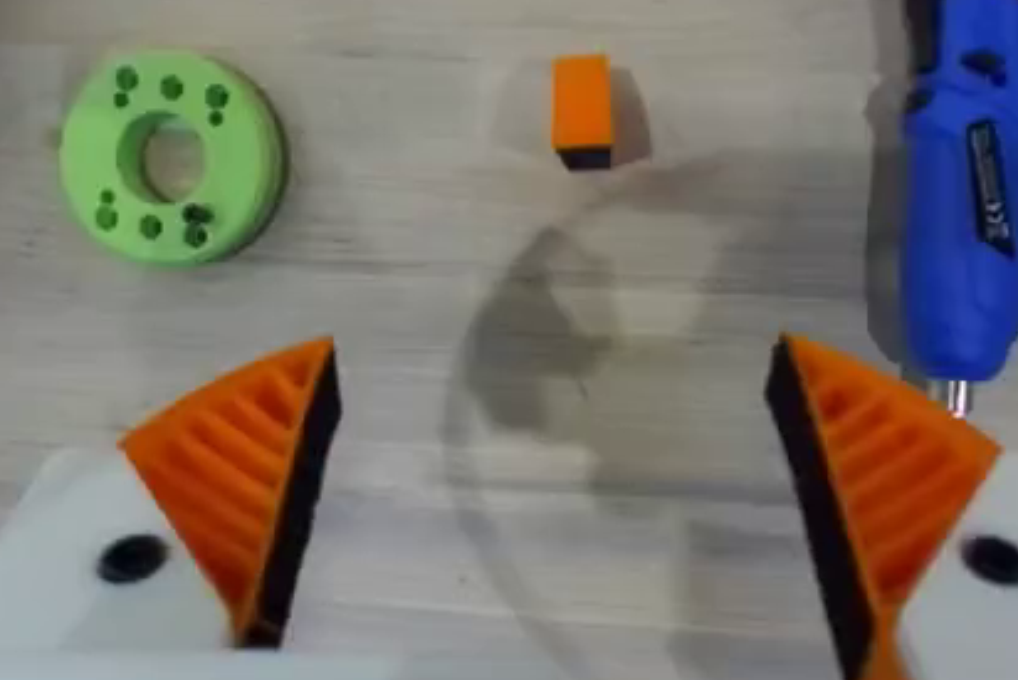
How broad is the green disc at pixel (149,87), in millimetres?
Looks like 92mm.

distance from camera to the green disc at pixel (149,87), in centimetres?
The depth is 36.7cm.

